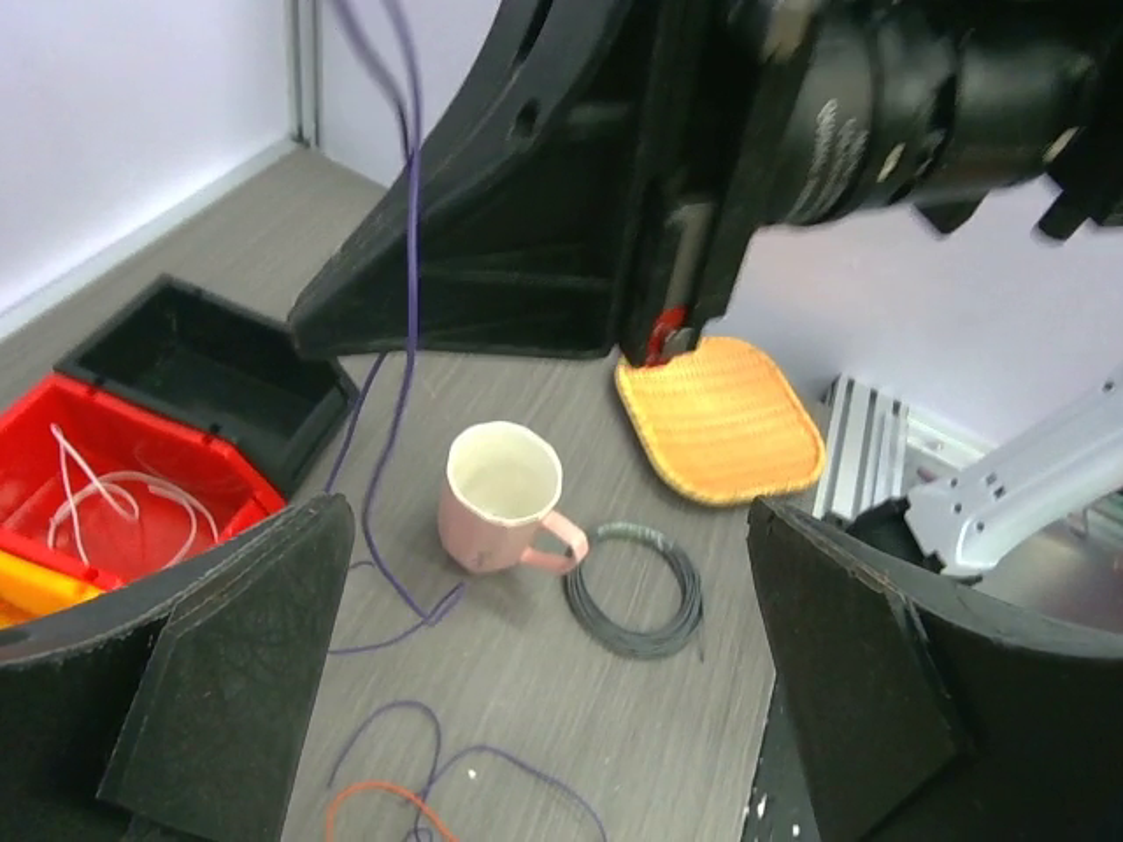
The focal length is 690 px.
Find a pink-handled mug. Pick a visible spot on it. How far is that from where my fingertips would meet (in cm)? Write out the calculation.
Where the fingertips would meet: pixel (547, 509), depth ≈ 14.9 cm
Pink-handled mug: pixel (500, 495), depth ≈ 53.3 cm
Forward = object depth - fingertip depth = 53.3 - 14.9 = 38.4 cm
Right of the fingertips ≈ -4.5 cm
Down from the fingertips ≈ 3.6 cm
Straight-line distance = √(forward² + right² + down²) = √(38.4² + (-4.5)² + 3.6²) = 38.8 cm
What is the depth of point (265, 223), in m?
0.73
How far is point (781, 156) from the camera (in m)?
0.15
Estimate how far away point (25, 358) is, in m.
0.56
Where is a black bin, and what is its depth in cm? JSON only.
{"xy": [193, 358], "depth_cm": 60.2}
